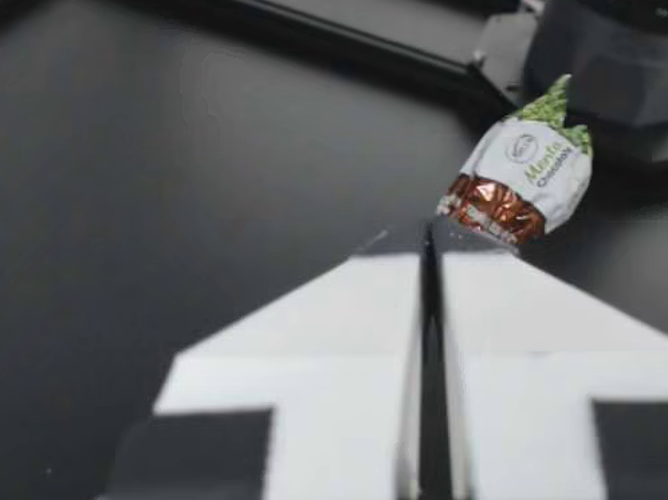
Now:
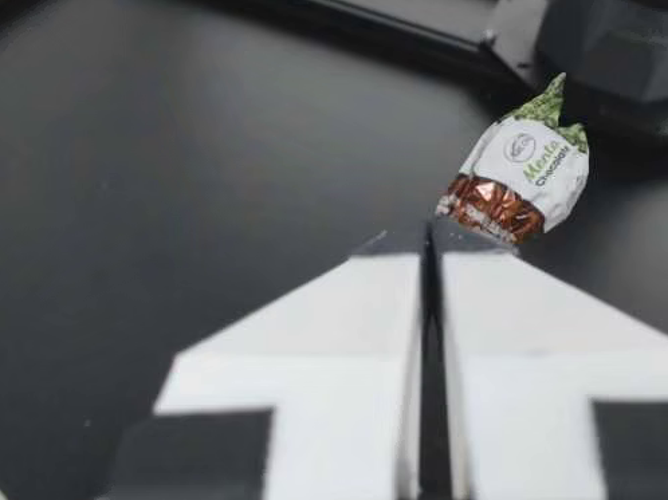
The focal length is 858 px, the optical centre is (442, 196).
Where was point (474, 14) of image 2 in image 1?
[462, 35]
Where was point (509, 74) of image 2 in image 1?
[497, 97]
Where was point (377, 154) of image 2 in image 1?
[362, 180]
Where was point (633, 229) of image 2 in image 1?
[625, 259]
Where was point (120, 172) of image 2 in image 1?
[94, 198]
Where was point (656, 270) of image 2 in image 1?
[648, 301]
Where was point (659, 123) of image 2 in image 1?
[650, 149]
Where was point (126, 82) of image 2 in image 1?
[104, 103]
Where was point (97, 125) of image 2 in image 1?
[72, 148]
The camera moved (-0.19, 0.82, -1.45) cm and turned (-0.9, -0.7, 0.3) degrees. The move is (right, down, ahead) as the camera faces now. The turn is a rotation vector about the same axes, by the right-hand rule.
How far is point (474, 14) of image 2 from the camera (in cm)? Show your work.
Same point in image 1: (462, 35)
Lens distortion: small
Corrected for the turn = (462, 35) rotated by (0.9, 0.7, -0.3) degrees = (472, 21)
Parallax in y = 21 - 14 = 7 px, too small to triangulate
Depth ~ 70.8 cm
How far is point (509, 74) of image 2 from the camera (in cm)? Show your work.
Same point in image 1: (497, 97)
Lens distortion: small
Corrected for the turn = (497, 97) rotated by (0.9, 0.7, -0.3) degrees = (507, 83)
Parallax in y = 83 - 74 = 9 px, too small to triangulate
Depth ~ 61.5 cm
